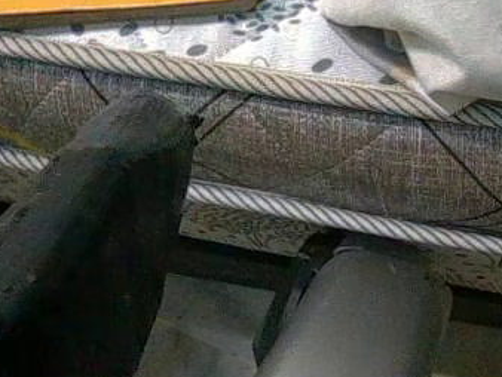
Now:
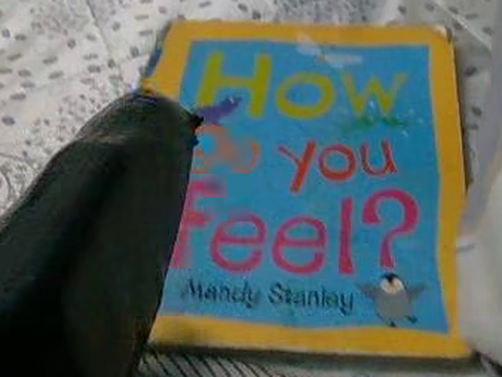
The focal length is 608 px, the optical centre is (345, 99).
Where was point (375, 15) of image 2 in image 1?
out of view
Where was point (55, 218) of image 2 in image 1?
on the gripper
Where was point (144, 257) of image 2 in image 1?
on the gripper
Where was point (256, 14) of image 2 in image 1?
out of view
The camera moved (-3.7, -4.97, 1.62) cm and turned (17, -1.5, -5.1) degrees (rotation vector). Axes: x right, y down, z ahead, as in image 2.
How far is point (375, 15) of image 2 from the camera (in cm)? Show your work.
Match in image 1: out of view, so can't triangulate
Depth ~ 37.7 cm
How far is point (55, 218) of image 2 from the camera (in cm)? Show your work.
Match in image 1: it moves with the camera, so can't triangulate
Depth ~ 6.3 cm
